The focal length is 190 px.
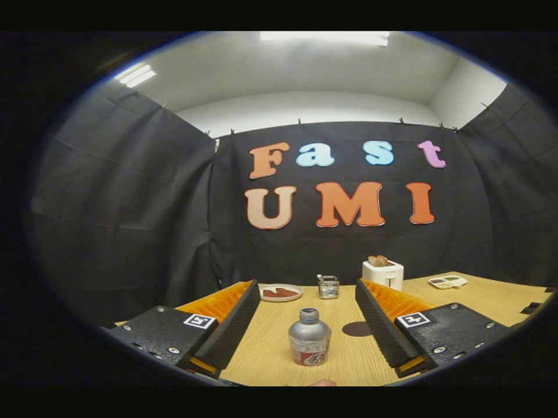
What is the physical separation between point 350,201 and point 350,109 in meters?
0.99

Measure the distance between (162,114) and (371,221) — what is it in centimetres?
157.4

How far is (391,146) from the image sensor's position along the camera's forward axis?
95.9 centimetres

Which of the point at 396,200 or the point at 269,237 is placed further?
the point at 269,237

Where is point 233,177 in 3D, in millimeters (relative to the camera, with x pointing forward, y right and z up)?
(1252, -308, 246)

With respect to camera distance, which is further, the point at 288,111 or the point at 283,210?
the point at 288,111

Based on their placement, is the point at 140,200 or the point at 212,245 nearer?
the point at 140,200

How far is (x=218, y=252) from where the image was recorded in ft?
3.79

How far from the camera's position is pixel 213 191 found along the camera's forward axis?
4.127ft

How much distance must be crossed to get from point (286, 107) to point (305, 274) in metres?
1.53

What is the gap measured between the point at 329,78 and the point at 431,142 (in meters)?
1.12

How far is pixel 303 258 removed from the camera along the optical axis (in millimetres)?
997

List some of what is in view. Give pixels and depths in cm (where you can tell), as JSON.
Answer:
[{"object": "small clear cup", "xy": [328, 285]}, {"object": "white toaster", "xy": [382, 272], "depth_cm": 55.4}, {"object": "wooden table", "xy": [274, 354], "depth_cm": 29.2}, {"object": "small silver bottle", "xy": [308, 338], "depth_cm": 24.4}, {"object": "plate", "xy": [281, 291], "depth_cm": 76.8}, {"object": "dark round coaster", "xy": [357, 329], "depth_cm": 37.2}]

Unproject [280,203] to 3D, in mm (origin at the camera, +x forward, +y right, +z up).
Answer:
(1103, 8, 37)

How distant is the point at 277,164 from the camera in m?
1.17

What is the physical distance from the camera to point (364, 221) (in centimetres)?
93.1

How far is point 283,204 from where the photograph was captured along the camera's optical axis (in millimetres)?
1095

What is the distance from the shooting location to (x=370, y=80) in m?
1.20
